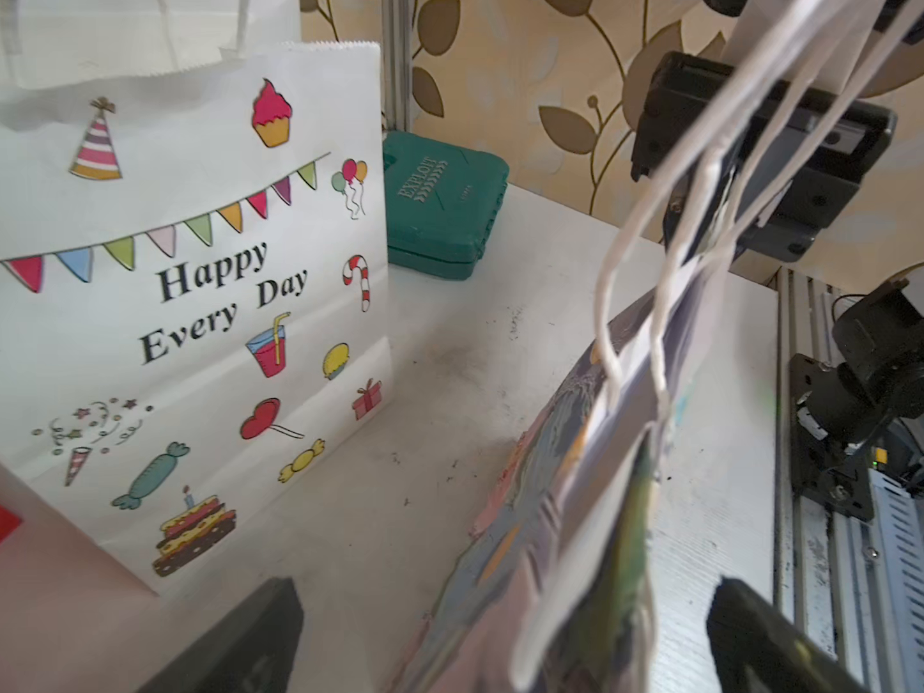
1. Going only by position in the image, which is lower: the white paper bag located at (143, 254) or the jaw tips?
the jaw tips
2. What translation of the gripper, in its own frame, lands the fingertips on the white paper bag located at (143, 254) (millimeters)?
left 152, up 43 and forward 117
